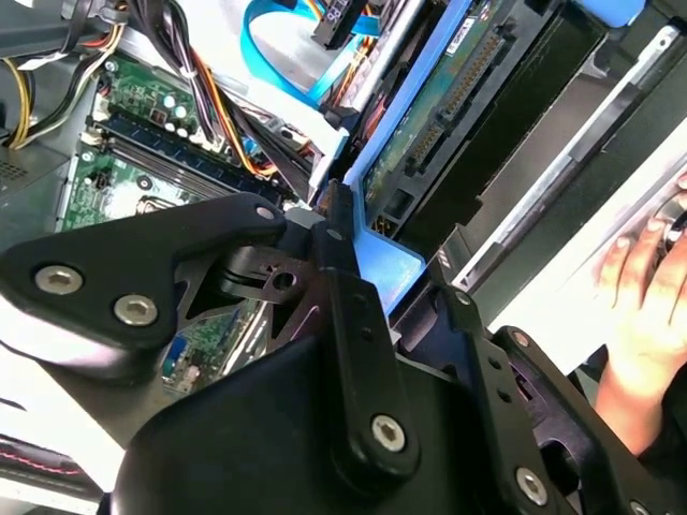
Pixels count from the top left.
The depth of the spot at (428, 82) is 0.132 meters.
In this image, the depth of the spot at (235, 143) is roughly 0.265 meters.
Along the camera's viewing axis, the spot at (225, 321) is 0.405 meters out.
